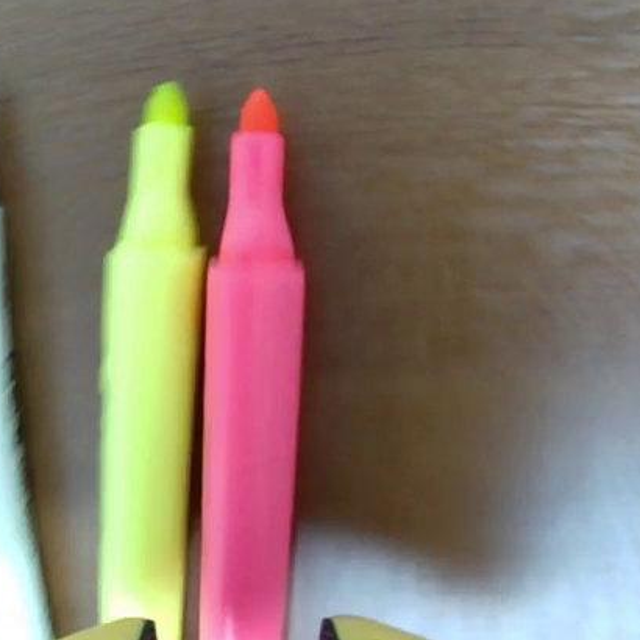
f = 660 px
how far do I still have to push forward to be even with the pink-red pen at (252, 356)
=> 0.9 in.
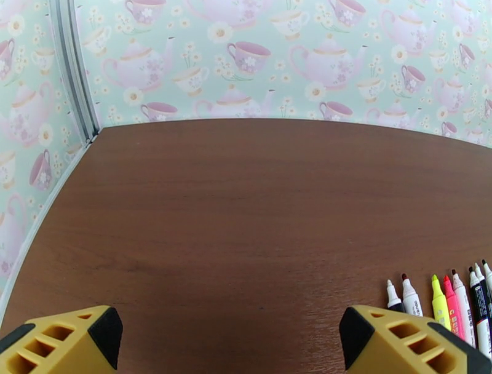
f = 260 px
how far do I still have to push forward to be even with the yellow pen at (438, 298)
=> 1.6 in.
